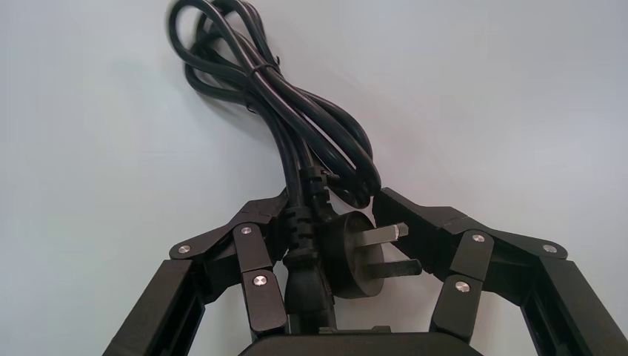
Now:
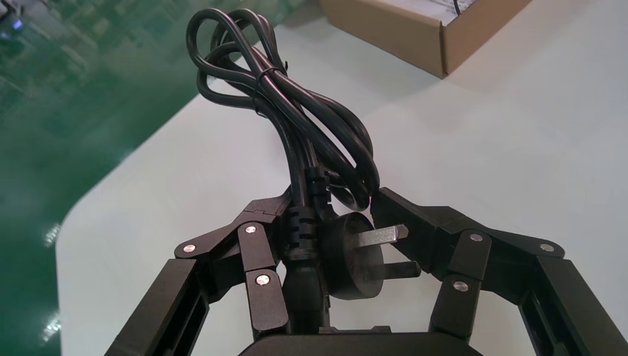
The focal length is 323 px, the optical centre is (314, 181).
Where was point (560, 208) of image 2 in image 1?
[399, 73]
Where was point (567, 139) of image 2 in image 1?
[420, 16]
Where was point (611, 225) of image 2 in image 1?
[433, 89]
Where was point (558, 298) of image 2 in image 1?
on the gripper
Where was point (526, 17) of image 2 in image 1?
out of view
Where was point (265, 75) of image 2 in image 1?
moved
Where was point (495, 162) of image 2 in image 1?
[354, 29]
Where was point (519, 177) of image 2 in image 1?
[371, 44]
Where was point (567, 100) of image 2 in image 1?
out of view
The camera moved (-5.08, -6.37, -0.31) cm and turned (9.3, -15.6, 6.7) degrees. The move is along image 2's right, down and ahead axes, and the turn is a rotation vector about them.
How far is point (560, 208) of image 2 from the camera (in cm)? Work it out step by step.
Same point in image 1: (399, 73)
Lens distortion: small
With the camera's turn undone = (399, 73) rotated by (-9.3, 15.6, -6.7) degrees = (485, 105)
Shift in y = 105 - 208 = -103 px
Pixels from centre = 105 - 181 = -76 px
Depth = (focal length × move down - pixels from centre × move ahead) / shift = (323 × (-6.37) - (-76) × (-0.31)) / (-103) = (-2057.51 - 23.56) / (-103) = -2081.07 / (-103) = 20.2 cm
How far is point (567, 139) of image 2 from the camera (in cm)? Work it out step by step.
Same point in image 1: (420, 16)
Lens distortion: small
With the camera's turn undone = (420, 16) rotated by (-9.3, 15.6, -6.7) degrees = (498, 45)
Shift in y = 45 - 139 = -94 px
Pixels from centre = 45 - 181 = -136 px
Depth = (focal length × move down - pixels from centre × move ahead) / shift = (323 × (-6.37) - (-136) × (-0.31)) / (-94) = (-2057.51 - 42.16) / (-94) = -2099.67 / (-94) = 22.3 cm
